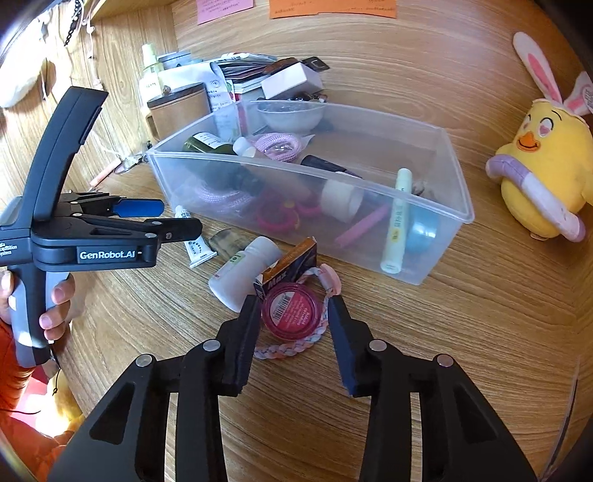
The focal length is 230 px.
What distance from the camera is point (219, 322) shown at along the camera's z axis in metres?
0.14

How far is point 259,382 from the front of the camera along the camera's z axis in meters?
0.12

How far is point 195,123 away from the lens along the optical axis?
207 mm

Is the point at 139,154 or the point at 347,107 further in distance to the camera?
the point at 139,154

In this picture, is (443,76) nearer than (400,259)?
No

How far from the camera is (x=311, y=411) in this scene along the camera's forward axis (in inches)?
4.05

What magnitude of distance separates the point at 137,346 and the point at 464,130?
0.47 meters

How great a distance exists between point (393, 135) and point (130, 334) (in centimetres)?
31.5

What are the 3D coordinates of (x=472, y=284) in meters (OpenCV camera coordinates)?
(0.148, 0.032, 0.143)

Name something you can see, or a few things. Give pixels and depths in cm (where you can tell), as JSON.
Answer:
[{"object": "yellow plush chick", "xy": [545, 167]}, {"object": "clear plastic bin", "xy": [296, 170]}, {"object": "white pill bottle", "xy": [241, 274], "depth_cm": 13.7}, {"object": "pink round jar", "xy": [292, 311], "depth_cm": 13.2}, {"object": "white ointment tube", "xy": [194, 248], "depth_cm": 17.7}, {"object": "braided bracelet", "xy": [285, 348]}]

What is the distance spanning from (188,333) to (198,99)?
29.1 centimetres

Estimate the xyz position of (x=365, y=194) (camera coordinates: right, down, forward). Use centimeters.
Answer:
(3.9, -2.7, 11.5)

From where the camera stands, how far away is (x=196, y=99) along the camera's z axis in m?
0.25

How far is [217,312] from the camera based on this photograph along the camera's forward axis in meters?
0.15

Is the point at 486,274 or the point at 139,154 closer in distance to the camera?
the point at 486,274

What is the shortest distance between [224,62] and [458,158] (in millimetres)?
381

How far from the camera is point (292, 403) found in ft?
0.35

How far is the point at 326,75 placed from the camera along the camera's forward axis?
29.4 cm
